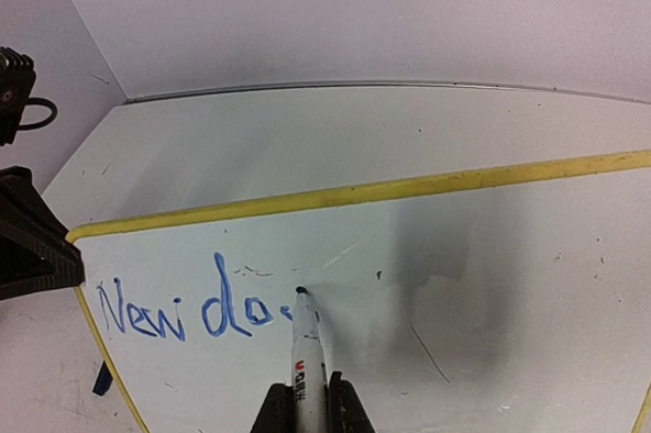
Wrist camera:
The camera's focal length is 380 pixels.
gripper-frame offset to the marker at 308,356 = 0 centimetres left / 1 centimetre up / 1 centimetre forward
